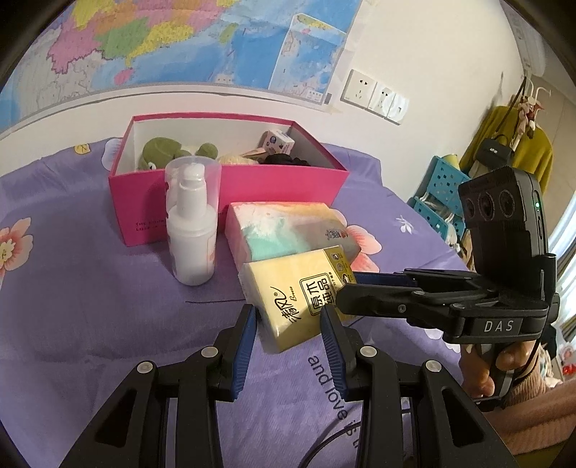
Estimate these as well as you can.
For the yellow tissue pack to get to the green plush toy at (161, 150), it must be dragged across the image to the left.
Carrying the yellow tissue pack to the pink box at (139, 192) means a horizontal move to the left in the frame.
Sliding the green plush toy over to the yellow tissue pack would move it in the image in this vertical direction: down.
With the pink box at (139, 192) as reference, camera depth of the green plush toy: farther.
toward the green plush toy, the camera-relative depth direction for the yellow tissue pack: farther
The answer for where the pink box at (139, 192) is vertically in the image relative to the yellow tissue pack is up.
